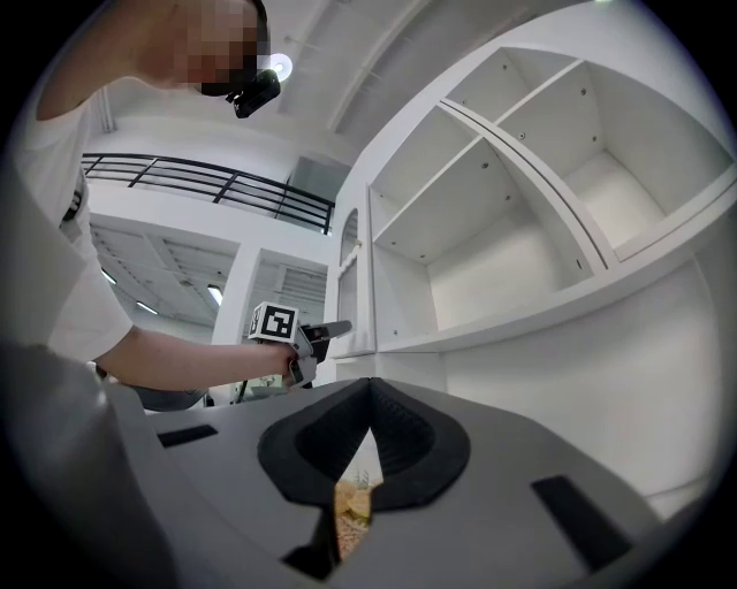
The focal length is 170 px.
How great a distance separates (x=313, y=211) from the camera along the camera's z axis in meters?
2.497

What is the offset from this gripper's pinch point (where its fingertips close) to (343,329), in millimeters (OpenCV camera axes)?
(-51, 28, 259)

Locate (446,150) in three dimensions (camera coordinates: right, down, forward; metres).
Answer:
(0.271, -0.512, 0.493)

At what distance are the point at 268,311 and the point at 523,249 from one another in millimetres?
580

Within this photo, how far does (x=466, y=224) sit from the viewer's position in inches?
17.36

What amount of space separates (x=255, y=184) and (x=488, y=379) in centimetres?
315.5

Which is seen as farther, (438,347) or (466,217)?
(466,217)

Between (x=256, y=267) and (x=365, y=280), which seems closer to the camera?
(x=365, y=280)

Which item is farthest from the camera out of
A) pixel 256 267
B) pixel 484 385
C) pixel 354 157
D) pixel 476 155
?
pixel 354 157

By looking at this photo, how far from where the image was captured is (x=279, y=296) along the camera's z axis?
120.86 inches

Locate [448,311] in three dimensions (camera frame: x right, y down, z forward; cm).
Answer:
(24.3, 6.0, 51.6)

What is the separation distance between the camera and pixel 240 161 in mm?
2189

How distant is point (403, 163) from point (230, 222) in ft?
6.191

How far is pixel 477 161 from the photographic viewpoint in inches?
10.82

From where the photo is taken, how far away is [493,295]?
40.2cm

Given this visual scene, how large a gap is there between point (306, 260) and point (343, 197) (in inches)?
38.33

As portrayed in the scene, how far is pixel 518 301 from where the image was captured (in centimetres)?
34.2

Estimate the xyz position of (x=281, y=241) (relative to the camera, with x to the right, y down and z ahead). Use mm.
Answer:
(-989, -567, 1761)

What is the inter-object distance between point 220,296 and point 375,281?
10.495 feet

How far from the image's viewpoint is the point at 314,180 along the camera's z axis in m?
3.792

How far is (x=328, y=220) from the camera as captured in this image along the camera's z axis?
244.2 centimetres

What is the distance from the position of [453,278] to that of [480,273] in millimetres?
93

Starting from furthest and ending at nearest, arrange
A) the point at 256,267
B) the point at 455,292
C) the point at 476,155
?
the point at 256,267 → the point at 455,292 → the point at 476,155

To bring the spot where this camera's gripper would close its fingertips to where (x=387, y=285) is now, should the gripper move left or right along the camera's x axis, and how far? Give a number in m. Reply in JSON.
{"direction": "right", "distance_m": 0.053}

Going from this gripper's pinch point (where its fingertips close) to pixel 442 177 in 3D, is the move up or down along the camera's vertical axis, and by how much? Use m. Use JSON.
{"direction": "up", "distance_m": 0.300}

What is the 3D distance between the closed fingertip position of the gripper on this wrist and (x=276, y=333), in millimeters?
225

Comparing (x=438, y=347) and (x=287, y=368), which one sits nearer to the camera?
(x=287, y=368)
